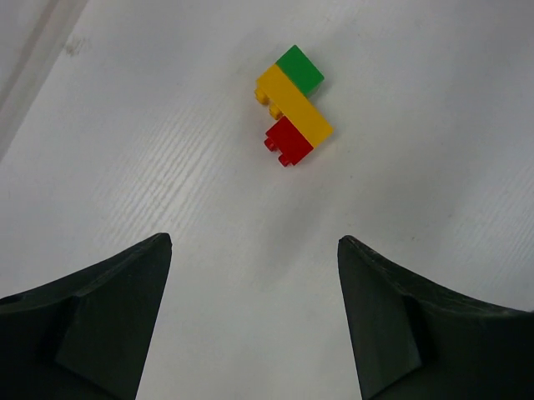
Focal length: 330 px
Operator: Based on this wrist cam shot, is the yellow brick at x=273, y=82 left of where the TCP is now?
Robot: no
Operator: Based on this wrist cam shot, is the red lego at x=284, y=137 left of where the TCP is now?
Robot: no
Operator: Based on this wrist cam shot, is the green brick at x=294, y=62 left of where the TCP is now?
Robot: no
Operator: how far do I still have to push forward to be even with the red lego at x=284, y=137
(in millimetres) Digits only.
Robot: 103
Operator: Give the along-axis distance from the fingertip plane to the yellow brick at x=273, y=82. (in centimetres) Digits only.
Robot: 12.9
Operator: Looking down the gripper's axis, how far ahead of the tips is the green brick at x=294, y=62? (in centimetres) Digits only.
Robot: 14.1
